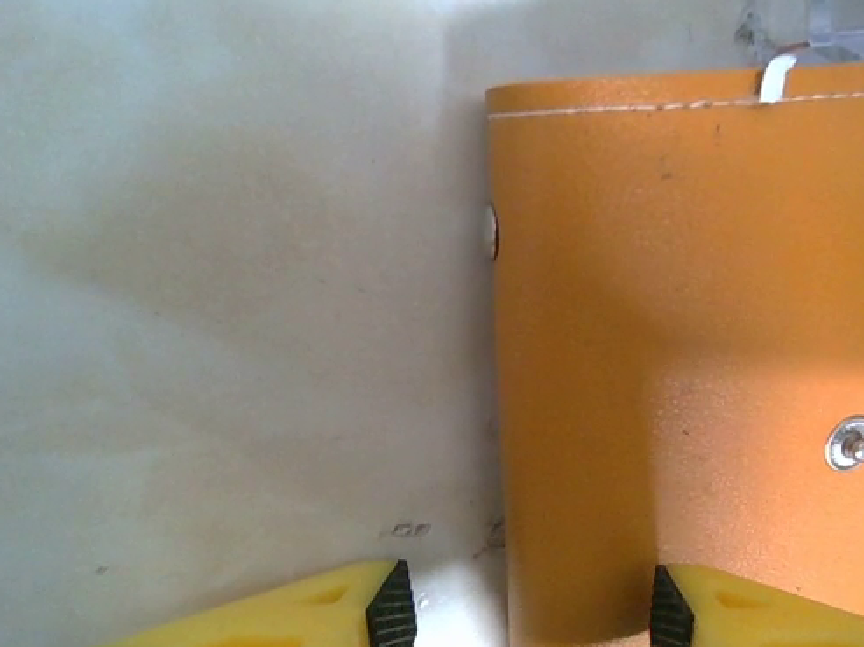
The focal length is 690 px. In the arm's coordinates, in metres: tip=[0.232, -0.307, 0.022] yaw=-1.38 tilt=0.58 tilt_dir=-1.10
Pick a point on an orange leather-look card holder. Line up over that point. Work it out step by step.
Orange leather-look card holder: pixel (736, 276)
Where the gripper would land: (530, 594)
Error right in the image: about 0.023 m
Error up in the image: about 0.043 m
Image right, in the arm's axes = (cos(yaw), sin(yaw)) = (cos(-1.38), sin(-1.38)) = (0.190, -0.982)
Image up, in the arm's axes = (-sin(yaw), cos(yaw)) = (0.982, 0.190)
Move = error right * image right + error up * image up = 0.023 * (0.190, -0.982) + 0.043 * (0.982, 0.190) = (0.047, -0.014) m
Target = tip + move = (0.232, -0.307) + (0.047, -0.014) = (0.279, -0.321) m
Length of the move = sqrt(0.047^2 + (-0.014)^2) = 0.049 m
Lined up already (within 0.02 m)? 0.049 >= 0.02, so no
